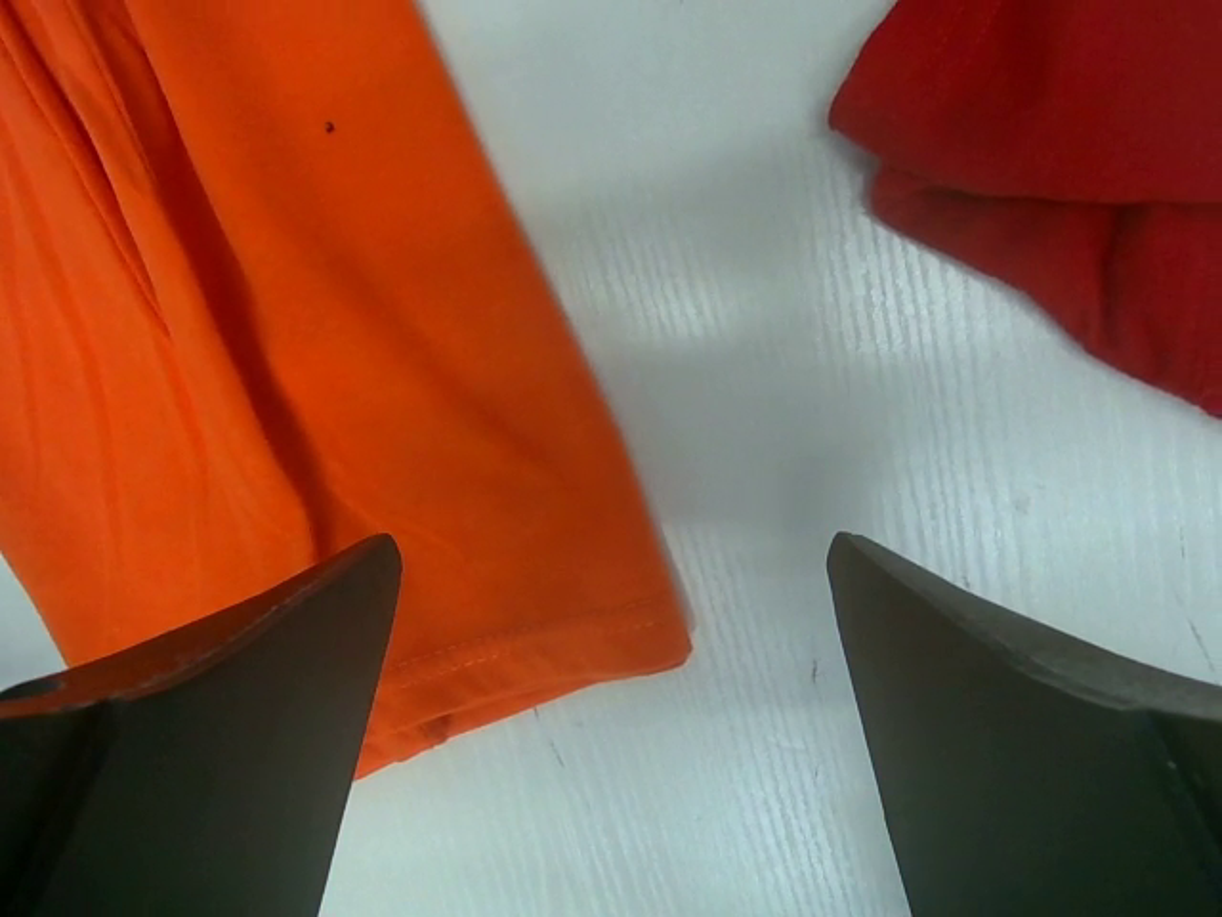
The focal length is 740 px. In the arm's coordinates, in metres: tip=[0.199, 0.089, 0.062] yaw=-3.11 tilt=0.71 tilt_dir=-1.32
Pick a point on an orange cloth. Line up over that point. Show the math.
Orange cloth: pixel (287, 342)
Going straight down, the gripper lands at: (654, 487)
Offset right in the picture: about -0.100 m
Offset up in the picture: about 0.039 m
Picture right, in the arm's axes = (cos(yaw), sin(yaw)) = (cos(-3.11), sin(-3.11)) = (-1.000, -0.032)
Picture up, in the arm's axes = (-sin(yaw), cos(yaw)) = (0.032, -1.000)
Move = offset right * picture right + offset up * picture up = -0.100 * (-1.000, -0.032) + 0.039 * (0.032, -1.000) = (0.101, -0.036) m
New position = tip + move = (0.199, 0.089) + (0.101, -0.036) = (0.300, 0.053) m
Distance to move = sqrt(0.101^2 + (-0.036)^2) = 0.107 m
Lined up to begin with (within 0.02 m)? 0.107 >= 0.02, so no
